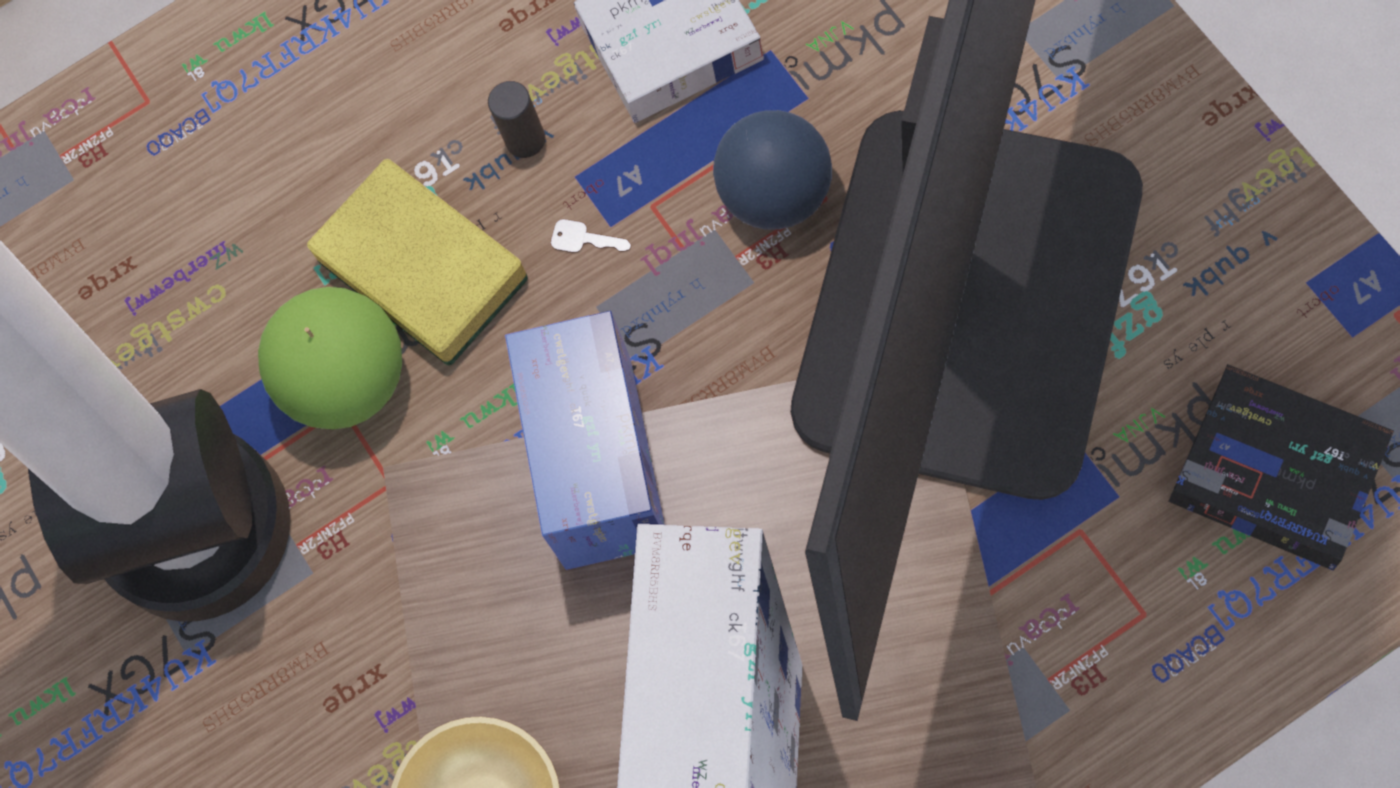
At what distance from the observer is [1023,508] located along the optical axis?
1.148m

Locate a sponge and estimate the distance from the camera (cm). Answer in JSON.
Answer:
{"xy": [418, 261], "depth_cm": 120.7}

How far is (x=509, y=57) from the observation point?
1.276 meters

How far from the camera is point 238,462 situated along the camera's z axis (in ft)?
3.743

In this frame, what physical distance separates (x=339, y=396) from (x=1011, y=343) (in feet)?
1.267

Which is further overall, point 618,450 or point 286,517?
point 286,517

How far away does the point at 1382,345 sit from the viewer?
1157 millimetres

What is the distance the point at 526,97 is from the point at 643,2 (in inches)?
4.05

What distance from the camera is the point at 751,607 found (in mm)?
839

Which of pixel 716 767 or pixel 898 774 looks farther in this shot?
pixel 898 774

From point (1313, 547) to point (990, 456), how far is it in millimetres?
182

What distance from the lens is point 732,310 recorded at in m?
1.205

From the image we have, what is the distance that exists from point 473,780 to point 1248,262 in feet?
1.760

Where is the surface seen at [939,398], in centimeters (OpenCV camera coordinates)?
(13.8, 0.3, 116.1)

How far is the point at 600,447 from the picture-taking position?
3.610 feet

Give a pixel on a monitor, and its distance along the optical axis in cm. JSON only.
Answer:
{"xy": [1003, 328], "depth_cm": 117.0}

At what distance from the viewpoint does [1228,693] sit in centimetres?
110.3

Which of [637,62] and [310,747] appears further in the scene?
[637,62]

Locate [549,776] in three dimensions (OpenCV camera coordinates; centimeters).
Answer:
(-8.2, 20.8, 110.0)
